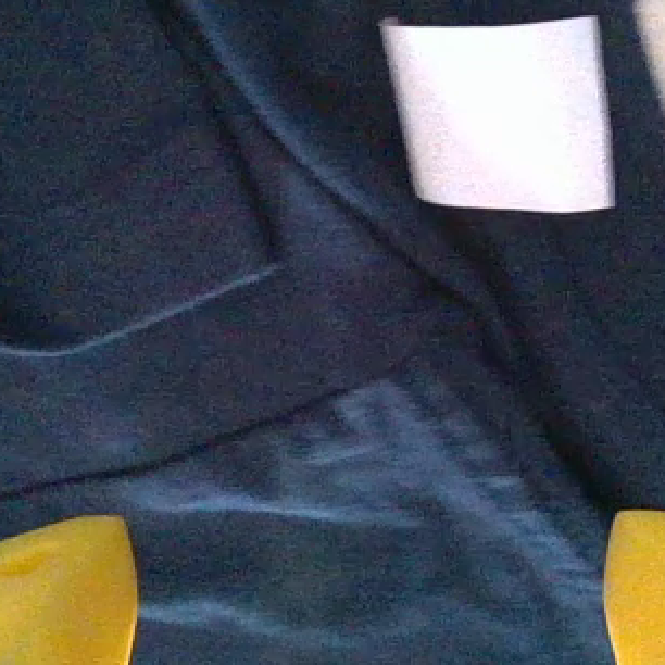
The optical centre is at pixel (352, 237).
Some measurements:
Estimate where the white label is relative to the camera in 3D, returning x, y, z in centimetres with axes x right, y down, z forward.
(2.0, -1.7, 11.4)
